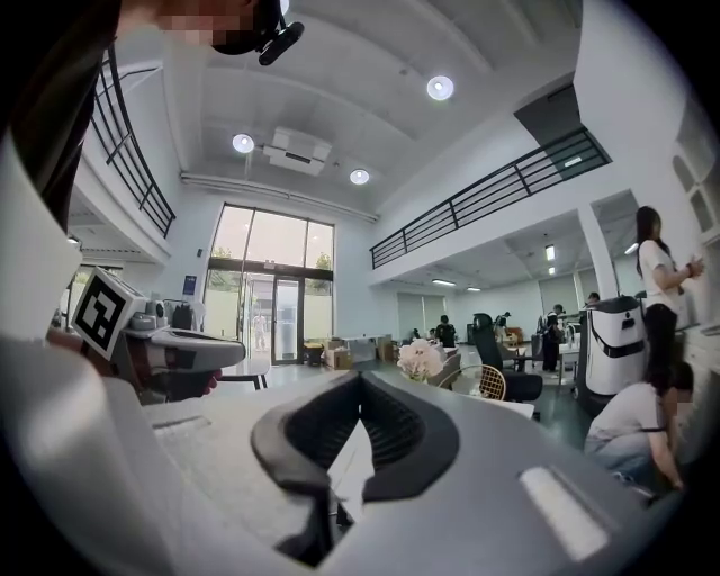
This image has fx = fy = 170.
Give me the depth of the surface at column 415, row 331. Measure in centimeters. The depth is 658.6 centimeters.
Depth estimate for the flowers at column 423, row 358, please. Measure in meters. I'd say 0.432 meters.
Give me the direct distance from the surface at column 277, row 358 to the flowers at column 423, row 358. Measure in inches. Roughly 191.9 inches.
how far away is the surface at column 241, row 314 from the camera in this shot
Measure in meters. Its depth is about 3.980 meters.
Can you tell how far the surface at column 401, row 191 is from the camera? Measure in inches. Around 191.0 inches.
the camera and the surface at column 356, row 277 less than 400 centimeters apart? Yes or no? No.
